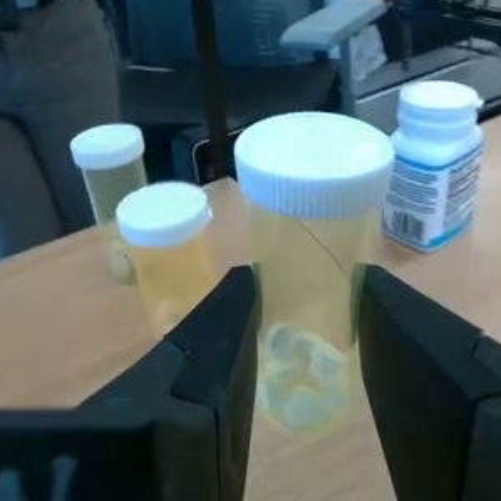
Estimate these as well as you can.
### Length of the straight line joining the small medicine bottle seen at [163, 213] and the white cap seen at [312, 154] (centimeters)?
7.9 centimeters

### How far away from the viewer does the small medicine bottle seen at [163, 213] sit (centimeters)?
15.5 centimeters

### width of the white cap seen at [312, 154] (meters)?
0.024 meters

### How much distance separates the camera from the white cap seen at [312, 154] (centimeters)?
8.6 centimeters

